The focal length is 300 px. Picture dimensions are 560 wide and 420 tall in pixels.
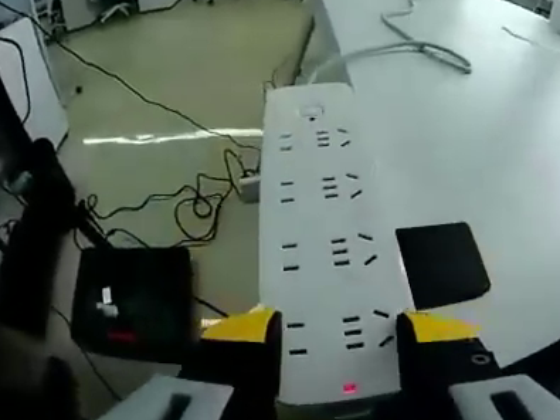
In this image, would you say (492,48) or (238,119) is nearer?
(492,48)

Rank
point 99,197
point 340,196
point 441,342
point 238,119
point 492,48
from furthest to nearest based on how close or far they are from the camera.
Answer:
point 238,119
point 99,197
point 492,48
point 340,196
point 441,342

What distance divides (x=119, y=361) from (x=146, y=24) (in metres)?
2.861

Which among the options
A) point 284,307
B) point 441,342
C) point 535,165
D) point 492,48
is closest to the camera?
point 441,342

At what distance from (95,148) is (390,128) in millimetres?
1530

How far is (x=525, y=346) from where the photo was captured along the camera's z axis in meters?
0.115

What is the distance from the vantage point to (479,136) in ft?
0.706

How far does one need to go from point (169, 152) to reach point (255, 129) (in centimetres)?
41.2

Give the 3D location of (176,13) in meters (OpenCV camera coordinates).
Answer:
(-1.173, -1.938, 2.451)

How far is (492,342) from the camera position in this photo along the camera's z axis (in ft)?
0.396

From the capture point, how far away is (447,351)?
0.076m

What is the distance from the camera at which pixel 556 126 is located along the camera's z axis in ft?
0.760

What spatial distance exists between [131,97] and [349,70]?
5.576 ft

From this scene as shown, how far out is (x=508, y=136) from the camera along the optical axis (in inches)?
8.55

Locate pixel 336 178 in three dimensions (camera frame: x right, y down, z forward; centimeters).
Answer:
(3.3, -1.9, 17.3)

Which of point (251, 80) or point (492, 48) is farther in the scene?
point (251, 80)

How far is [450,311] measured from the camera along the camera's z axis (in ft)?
0.443

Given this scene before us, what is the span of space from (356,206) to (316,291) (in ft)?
0.175

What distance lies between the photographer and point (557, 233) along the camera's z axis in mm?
154

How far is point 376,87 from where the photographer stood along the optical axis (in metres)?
0.255

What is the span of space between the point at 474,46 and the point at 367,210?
1.357 feet

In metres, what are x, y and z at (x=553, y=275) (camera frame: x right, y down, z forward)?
(0.182, 0.054, 0.136)

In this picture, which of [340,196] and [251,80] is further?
[251,80]
